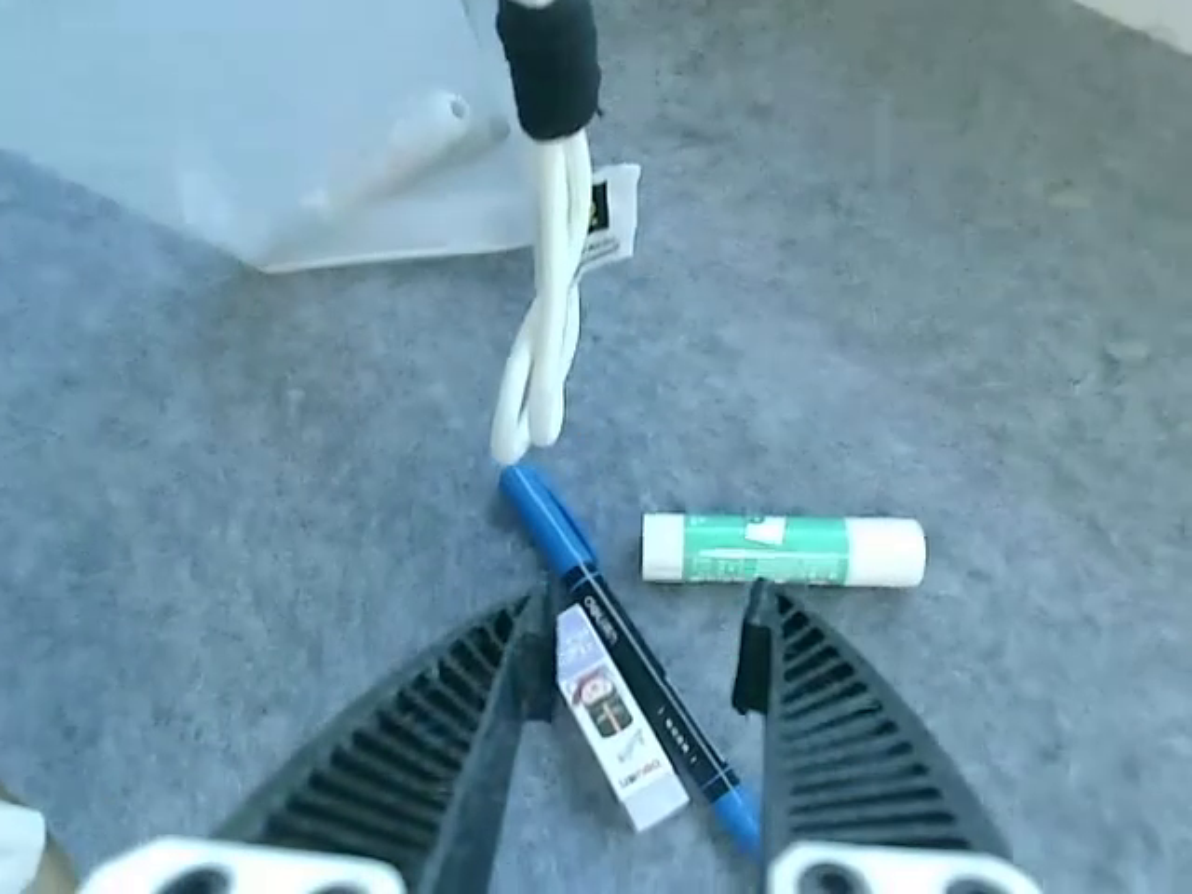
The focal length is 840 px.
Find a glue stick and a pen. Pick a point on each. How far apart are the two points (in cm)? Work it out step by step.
Glue stick: at (783, 550), depth ~ 24.3 cm
Pen: at (624, 656), depth ~ 23.8 cm
Difference across the image ~ 5.5 cm
Depth difference = 24.3 - 23.8 = 0.5 cm
Total distance = sqrt(difference across the image**2 + depth difference**2) = sqrt(5.5**2 + 0.5**2) = 5.5 cm
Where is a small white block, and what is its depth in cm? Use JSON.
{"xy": [609, 723], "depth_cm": 22.3}
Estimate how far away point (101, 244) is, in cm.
32.6
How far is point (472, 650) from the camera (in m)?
0.111
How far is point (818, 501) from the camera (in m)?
0.269
